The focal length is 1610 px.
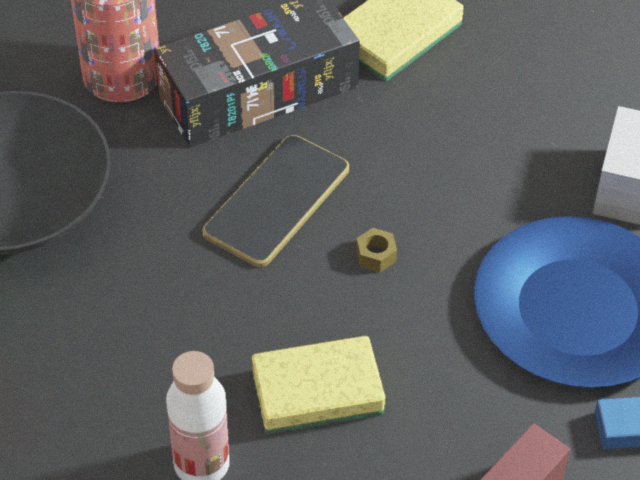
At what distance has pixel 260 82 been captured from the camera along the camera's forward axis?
1470 millimetres

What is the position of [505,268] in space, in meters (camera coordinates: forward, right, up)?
(1.394, 0.161, -0.025)

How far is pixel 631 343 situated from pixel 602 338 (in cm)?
2.4

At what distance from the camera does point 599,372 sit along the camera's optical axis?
132.6 centimetres

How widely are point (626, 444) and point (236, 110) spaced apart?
471 mm

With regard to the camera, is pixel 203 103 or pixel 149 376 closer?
pixel 149 376

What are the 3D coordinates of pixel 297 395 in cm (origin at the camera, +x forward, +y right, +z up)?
(129.4, -1.8, -12.5)

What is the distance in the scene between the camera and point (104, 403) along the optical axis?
1316 mm

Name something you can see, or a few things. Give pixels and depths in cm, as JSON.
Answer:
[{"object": "nut", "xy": [376, 258], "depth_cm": 139.2}, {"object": "plate", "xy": [565, 300], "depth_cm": 138.2}]

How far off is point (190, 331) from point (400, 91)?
33.9 centimetres

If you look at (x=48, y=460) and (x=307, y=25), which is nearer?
(x=48, y=460)

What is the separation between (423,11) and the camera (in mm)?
1572

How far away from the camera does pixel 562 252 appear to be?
4.630ft

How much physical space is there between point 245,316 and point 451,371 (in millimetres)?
182

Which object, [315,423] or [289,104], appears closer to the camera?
[315,423]

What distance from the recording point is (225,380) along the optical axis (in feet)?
4.369

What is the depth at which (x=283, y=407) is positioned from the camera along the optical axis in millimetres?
1286

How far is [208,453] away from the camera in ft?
4.047
